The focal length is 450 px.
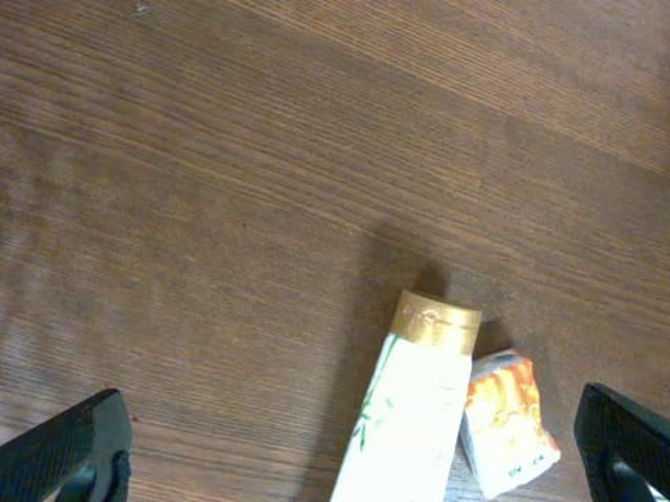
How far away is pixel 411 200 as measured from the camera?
28.2 cm

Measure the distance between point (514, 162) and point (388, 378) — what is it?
16.0 cm

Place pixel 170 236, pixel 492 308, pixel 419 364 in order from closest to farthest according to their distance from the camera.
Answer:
pixel 419 364 → pixel 170 236 → pixel 492 308

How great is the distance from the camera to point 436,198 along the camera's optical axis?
28.4cm

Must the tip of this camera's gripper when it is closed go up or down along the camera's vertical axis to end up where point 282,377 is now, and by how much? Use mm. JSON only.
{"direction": "down", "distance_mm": 42}

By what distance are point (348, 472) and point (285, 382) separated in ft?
0.204

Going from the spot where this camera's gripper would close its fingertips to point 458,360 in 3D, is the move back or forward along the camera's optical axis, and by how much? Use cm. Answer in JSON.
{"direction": "forward", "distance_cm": 15.0}

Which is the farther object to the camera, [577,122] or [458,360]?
[577,122]

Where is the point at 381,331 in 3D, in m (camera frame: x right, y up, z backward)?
(0.029, -0.050, -0.282)

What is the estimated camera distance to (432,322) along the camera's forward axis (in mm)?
244

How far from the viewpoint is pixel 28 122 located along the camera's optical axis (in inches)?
10.00

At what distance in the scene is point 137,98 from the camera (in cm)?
26.0

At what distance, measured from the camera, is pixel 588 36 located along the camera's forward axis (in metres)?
0.293

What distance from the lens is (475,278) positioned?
289mm

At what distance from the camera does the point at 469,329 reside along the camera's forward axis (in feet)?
0.811

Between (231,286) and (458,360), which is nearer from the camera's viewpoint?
(458,360)

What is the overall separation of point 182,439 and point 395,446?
0.413 ft

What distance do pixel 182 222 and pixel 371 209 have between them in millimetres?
112

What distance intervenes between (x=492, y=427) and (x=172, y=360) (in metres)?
0.192

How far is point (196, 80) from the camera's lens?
0.264 m

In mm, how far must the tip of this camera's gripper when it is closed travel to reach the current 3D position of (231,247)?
189

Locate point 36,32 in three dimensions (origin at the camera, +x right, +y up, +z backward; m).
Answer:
(-0.162, 0.119, -0.253)

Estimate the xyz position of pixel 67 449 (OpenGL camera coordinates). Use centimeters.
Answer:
(-4.4, -3.3, -7.7)

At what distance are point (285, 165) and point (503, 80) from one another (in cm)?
15.1

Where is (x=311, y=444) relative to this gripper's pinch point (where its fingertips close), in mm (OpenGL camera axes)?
(-18, -85, -184)

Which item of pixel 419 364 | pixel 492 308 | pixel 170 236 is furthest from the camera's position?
pixel 492 308

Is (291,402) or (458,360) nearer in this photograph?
(458,360)
